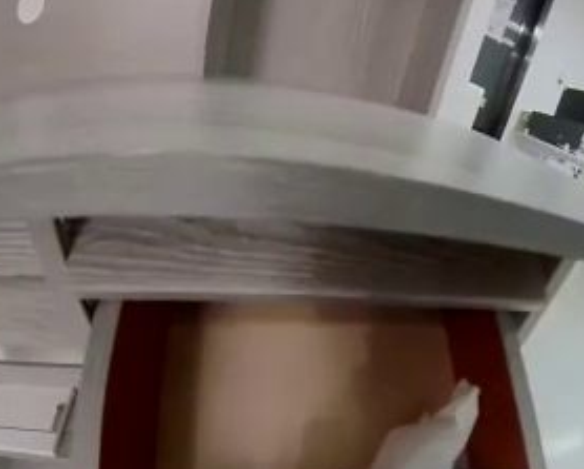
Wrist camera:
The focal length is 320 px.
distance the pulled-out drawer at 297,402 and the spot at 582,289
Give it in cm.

As the crow flies, the pulled-out drawer at 297,402 to the spot at 582,289 is 222.6 centimetres.

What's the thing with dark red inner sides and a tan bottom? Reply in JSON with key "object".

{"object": "open drawer"}

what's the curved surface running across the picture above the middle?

It's the grey top of the piece of furniture, like a desk or cabinet top.

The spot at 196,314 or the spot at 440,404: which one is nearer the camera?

When the spot at 196,314 and the spot at 440,404 are compared by distance to the camera, the closer is the spot at 440,404.

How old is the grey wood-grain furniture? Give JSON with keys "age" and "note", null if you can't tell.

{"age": null, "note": "can't tell the age from a photo"}

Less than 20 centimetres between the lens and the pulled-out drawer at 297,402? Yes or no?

yes

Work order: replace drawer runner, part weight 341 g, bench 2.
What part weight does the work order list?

The work order lists a part weight of 341 g.

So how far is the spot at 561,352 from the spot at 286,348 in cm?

The distance separating the spot at 561,352 and the spot at 286,348 is roughly 139.3 centimetres.

